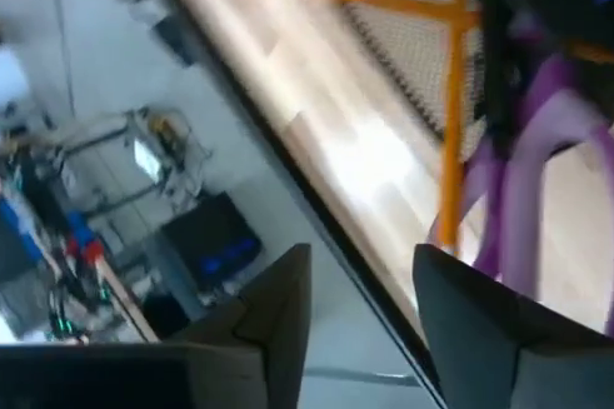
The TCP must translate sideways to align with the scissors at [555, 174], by 12.0 cm to the right.
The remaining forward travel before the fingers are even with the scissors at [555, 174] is 12.3 cm.
